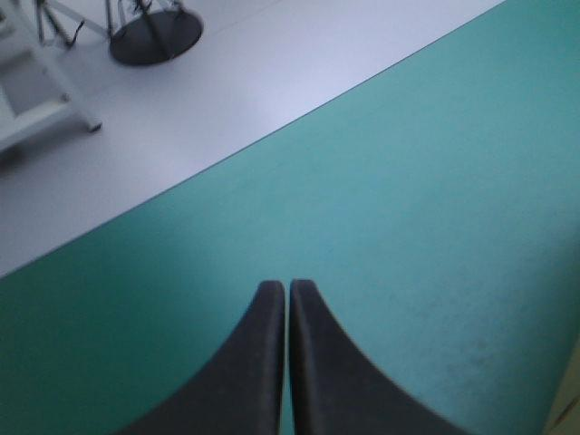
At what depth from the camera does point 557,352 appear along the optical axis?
329 millimetres

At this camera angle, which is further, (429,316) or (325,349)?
(429,316)

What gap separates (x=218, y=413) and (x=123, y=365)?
14.22 inches

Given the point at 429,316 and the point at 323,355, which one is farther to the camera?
the point at 429,316

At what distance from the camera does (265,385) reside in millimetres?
71

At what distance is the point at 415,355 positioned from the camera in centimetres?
34.5

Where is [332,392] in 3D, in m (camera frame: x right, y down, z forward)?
(0.007, 0.030, 0.068)

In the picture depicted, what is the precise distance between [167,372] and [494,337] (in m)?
0.260

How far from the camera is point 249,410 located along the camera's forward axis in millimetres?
63

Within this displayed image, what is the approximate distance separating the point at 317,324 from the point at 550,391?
1.004 ft

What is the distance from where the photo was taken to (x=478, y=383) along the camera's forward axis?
326 mm

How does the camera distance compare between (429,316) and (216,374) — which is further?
(429,316)

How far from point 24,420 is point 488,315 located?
0.380 meters

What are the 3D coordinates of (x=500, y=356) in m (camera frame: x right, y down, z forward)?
(0.159, 0.119, 0.334)

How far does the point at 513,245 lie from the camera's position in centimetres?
38.7

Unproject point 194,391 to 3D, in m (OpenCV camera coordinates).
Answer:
(-0.014, 0.030, 0.069)

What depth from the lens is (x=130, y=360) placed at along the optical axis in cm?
38.3

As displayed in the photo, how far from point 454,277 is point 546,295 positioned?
2.65 inches

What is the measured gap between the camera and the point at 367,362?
0.079m

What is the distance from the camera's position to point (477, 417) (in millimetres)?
313

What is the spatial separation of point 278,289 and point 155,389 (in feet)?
1.005
